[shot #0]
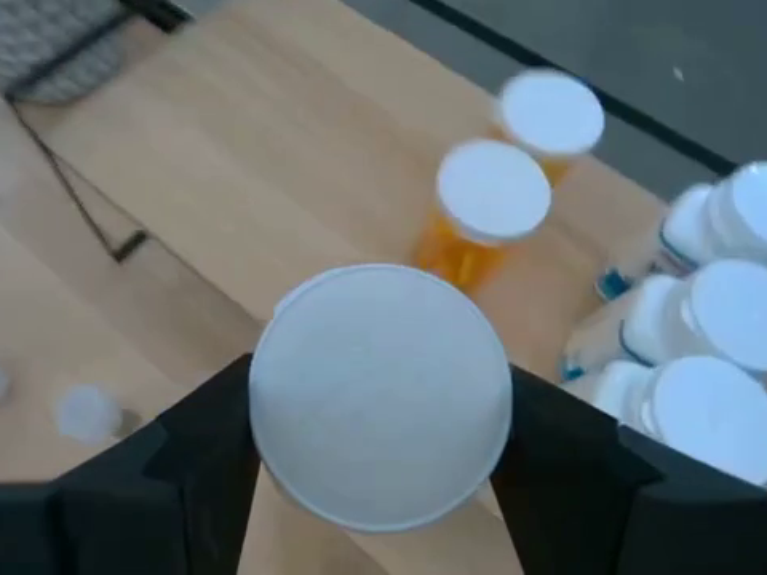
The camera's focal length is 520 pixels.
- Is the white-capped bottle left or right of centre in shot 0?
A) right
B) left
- A)
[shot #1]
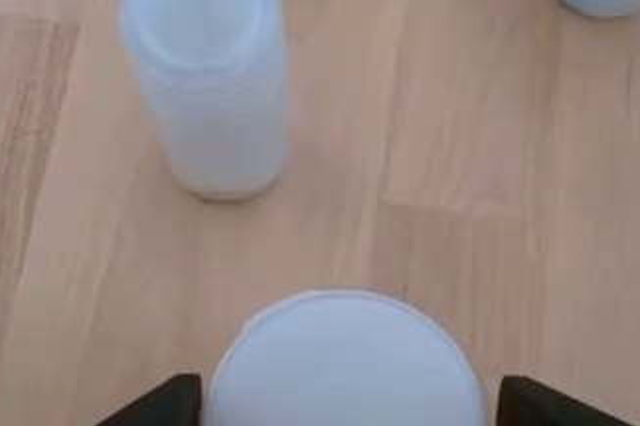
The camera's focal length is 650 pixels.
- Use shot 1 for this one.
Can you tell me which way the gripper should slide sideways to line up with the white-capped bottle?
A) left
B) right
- A)
